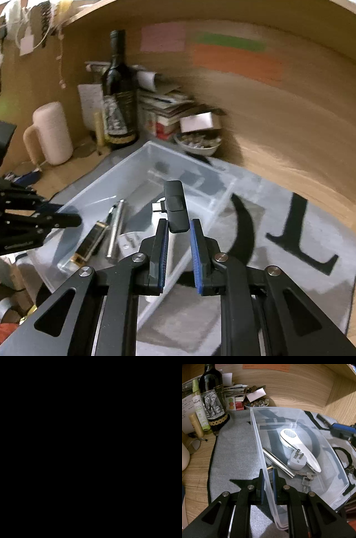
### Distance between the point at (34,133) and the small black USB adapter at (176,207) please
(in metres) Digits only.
0.390

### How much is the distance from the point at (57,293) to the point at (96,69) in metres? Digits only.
0.457

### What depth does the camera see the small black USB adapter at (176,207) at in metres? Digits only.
0.136

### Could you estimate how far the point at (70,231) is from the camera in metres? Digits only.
0.228

